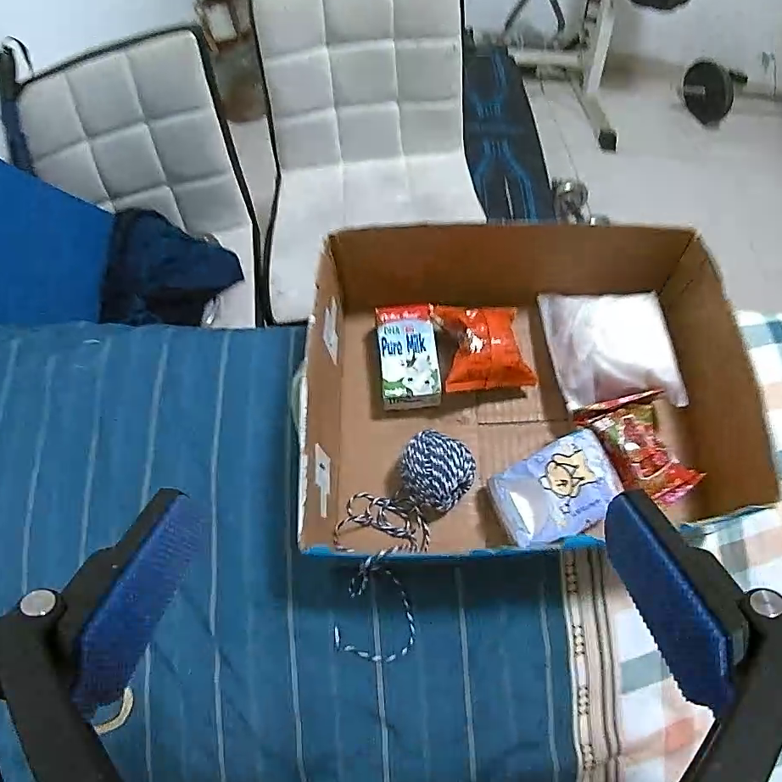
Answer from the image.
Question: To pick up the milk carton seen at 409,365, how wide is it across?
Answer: 0.051 m

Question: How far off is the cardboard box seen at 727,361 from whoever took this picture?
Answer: 0.372 m

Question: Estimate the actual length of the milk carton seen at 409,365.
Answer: 0.089 m

